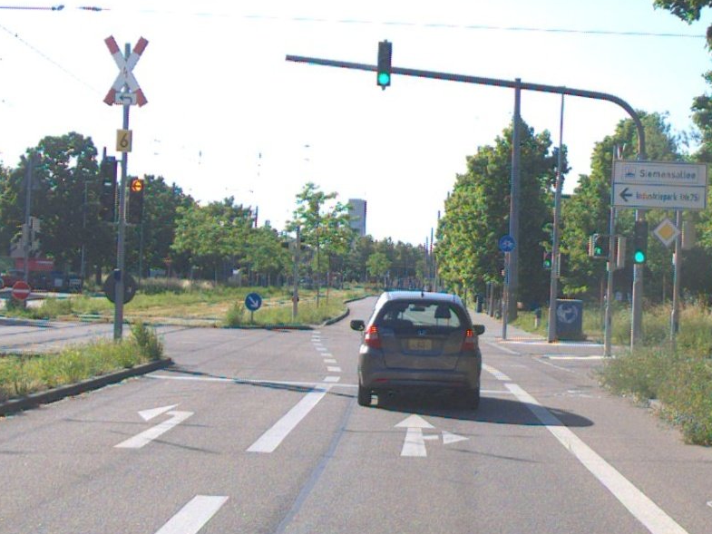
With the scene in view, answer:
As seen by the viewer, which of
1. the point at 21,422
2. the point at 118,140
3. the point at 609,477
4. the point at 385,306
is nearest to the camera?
the point at 609,477

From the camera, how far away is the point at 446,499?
11.0m

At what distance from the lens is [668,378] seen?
22.0 meters

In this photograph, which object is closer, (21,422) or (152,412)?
(21,422)

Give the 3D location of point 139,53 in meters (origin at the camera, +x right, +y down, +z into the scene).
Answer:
(-3.99, -3.75, 27.48)

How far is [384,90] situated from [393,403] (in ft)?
34.2

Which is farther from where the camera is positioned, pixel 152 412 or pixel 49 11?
pixel 49 11

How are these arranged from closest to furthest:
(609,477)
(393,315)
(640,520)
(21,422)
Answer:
(640,520), (609,477), (21,422), (393,315)

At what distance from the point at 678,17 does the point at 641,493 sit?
2057cm

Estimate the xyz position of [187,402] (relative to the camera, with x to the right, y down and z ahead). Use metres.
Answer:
(-2.17, 1.68, 19.08)

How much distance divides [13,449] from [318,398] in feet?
25.4

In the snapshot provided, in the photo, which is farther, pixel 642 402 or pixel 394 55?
pixel 394 55

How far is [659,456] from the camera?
14.3m

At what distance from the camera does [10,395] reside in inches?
709

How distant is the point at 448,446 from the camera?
14.9m

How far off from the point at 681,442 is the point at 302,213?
2125 inches

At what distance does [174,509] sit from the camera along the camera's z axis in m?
10.2

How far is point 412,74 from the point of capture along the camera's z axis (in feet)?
93.2

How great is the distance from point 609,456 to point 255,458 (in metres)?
3.50

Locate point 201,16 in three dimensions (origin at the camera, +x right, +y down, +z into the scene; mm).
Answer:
(-2569, -3993, 24861)

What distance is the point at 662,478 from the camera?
41.1 ft

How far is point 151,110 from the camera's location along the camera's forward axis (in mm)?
27466

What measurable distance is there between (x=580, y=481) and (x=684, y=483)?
2.88ft
